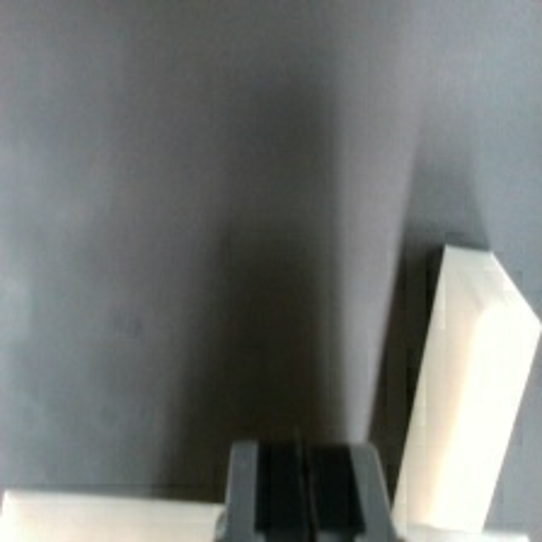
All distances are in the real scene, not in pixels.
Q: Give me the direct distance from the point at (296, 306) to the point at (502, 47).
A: around 9.1 cm
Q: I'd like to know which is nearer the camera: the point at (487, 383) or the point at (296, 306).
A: the point at (487, 383)
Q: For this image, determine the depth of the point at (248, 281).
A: around 15.2 cm
